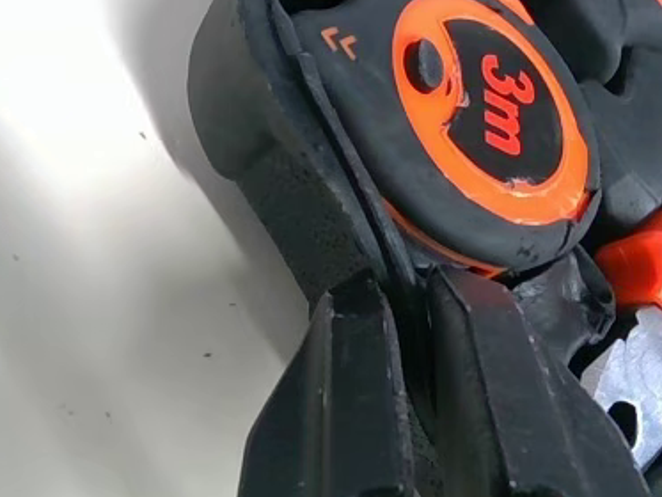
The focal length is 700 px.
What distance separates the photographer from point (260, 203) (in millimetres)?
111

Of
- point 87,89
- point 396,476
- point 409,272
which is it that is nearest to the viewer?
point 396,476

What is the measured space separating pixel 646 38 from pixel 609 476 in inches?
4.54

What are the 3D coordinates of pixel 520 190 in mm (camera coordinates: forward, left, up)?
(111, -30, 9)

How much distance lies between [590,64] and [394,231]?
7.0 centimetres

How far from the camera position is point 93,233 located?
0.365 ft

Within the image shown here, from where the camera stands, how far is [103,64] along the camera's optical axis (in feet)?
0.392

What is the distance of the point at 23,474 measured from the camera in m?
0.098

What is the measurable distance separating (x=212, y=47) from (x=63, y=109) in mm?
27

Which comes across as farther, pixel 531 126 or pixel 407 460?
pixel 531 126

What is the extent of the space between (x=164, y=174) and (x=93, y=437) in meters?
0.044

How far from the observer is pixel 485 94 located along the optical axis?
4.39 inches

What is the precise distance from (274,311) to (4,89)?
2.22 inches

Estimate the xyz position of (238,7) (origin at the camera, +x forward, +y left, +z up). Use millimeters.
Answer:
(97, 13, 33)

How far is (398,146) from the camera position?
0.333 ft

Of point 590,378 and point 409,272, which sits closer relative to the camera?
point 409,272

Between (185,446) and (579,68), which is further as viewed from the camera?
(579,68)

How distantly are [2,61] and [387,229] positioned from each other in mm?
67

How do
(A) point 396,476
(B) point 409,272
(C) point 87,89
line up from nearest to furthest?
(A) point 396,476
(B) point 409,272
(C) point 87,89

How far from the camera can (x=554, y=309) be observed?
11.8 centimetres

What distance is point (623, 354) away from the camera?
4.85 inches

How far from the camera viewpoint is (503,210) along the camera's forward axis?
0.356 feet

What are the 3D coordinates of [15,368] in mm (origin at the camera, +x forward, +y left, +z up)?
(101, 45, -17)
